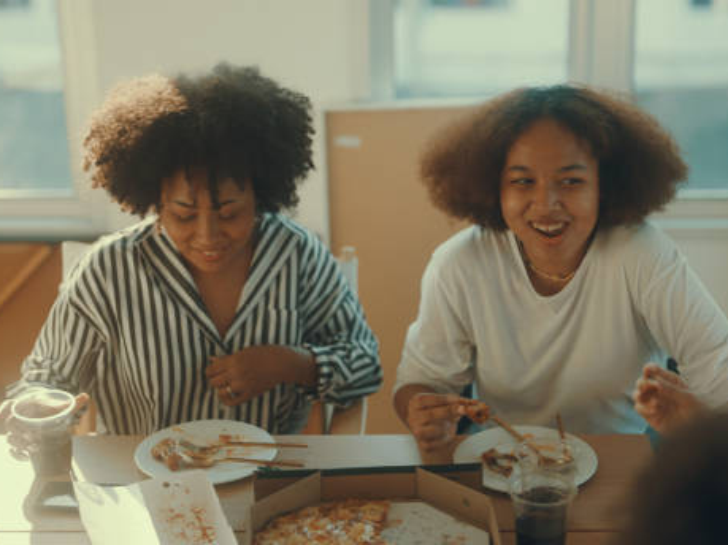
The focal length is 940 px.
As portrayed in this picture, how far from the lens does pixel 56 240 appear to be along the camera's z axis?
118 inches

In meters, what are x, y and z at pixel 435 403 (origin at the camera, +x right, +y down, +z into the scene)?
(0.12, 0.22, 1.58)

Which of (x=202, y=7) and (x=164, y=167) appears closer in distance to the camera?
(x=164, y=167)

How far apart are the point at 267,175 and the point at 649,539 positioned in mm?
1364

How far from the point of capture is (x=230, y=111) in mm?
1777

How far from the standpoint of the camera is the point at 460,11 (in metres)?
2.98

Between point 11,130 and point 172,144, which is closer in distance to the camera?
point 172,144

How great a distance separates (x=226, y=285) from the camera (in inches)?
73.5

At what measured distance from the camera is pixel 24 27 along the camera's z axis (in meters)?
3.07

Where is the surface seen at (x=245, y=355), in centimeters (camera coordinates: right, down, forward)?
(-22, 15, 175)

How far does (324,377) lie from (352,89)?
51.2 inches

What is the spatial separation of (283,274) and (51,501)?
2.11 feet

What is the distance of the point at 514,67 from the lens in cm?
299

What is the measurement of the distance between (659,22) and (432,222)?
0.96m

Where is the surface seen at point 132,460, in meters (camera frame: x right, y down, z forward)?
(-0.38, 0.31, 1.56)

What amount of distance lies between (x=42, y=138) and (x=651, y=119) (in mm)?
2072

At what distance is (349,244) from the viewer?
2.85 metres

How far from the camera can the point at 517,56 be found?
298cm

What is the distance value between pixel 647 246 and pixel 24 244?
6.38 ft

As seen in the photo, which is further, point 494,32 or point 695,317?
point 494,32

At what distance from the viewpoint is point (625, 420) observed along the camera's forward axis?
1.85m
